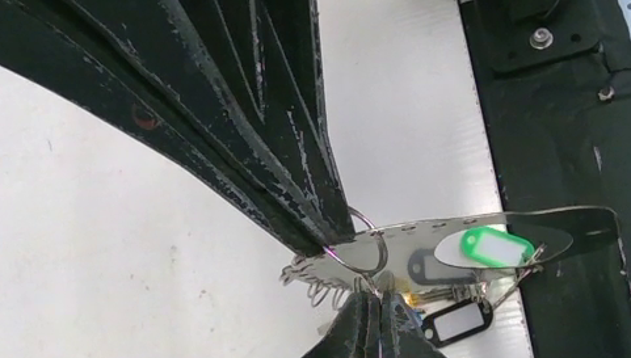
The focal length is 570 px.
What is the distance between the camera and pixel (400, 165)?
37.9 cm.
distance camera pixel (180, 185)
43.6 cm.
What's the camera depth reading for pixel (113, 181)?
45.8 cm.
Depth estimate for pixel (362, 169), please.
38.8 cm.
How far would I have to move to get from pixel (113, 181) to pixel (541, 7) in a straight line?
33.3 cm.
Tell me the distance from the camera to pixel (407, 22).
40.6 cm.
